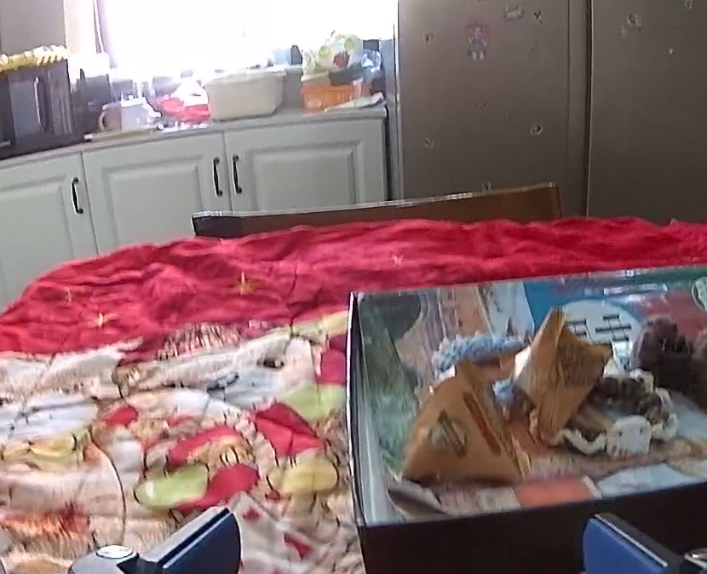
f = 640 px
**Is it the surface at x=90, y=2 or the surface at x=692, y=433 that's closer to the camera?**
The surface at x=692, y=433

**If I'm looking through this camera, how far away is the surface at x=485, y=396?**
Around 26.9 cm

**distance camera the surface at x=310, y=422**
Around 33.3 cm

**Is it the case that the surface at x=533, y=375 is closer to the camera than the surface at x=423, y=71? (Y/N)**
Y

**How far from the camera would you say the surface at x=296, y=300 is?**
Around 49.5 cm

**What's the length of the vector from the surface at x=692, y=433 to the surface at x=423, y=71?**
Around 120.8 cm

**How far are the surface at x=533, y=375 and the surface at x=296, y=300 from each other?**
Around 24.7 cm

